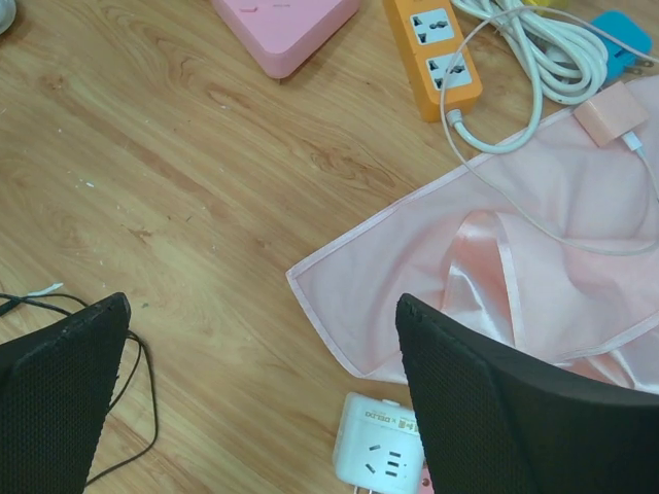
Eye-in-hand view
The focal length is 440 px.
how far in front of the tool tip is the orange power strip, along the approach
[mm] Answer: 335 millimetres
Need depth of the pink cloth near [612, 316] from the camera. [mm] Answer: 333 millimetres
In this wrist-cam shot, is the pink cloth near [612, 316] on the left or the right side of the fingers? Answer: Right
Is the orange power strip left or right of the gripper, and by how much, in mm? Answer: 142 millimetres right
